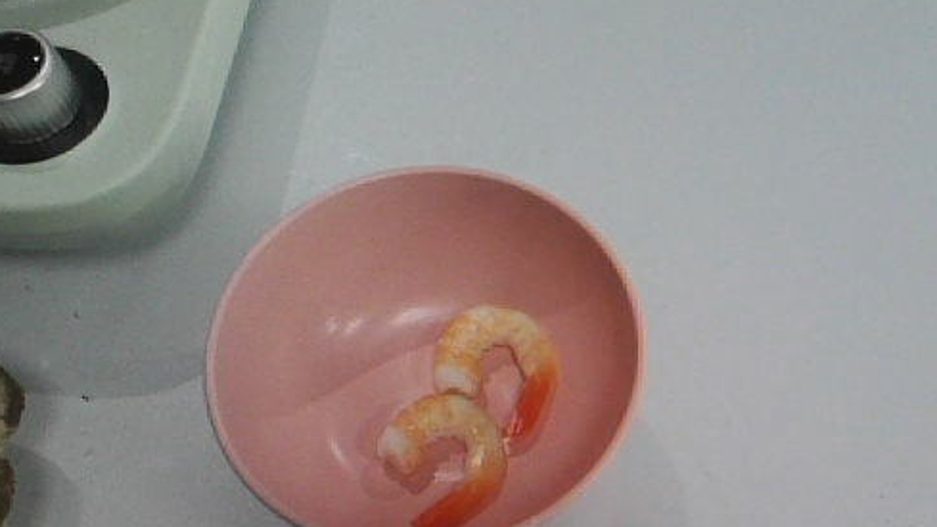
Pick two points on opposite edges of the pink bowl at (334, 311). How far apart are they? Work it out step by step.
Real span ≈ 13.2 cm
Edge pixels: (207, 362), (640, 362)
Span in the image = 640 - 207 = 433 px
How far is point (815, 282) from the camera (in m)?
0.373
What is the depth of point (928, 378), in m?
0.356
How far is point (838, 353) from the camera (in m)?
0.360
